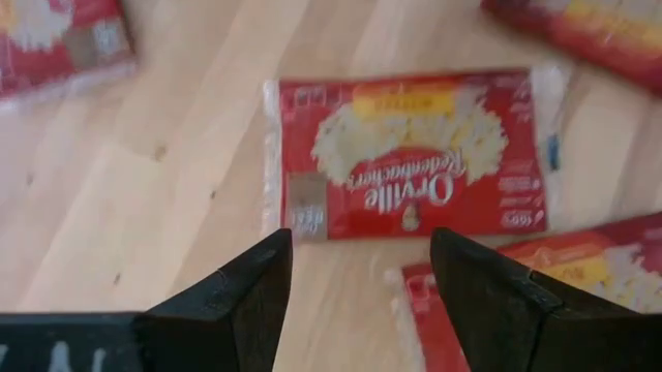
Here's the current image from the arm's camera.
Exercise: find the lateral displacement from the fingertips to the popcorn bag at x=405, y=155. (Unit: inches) right: 1.4 in
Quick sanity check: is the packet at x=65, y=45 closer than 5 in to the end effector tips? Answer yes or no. no
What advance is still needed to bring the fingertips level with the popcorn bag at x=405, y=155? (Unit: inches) approximately 4.2 in
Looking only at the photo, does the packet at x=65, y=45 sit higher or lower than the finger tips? higher
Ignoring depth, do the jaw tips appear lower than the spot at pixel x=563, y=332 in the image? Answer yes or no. no
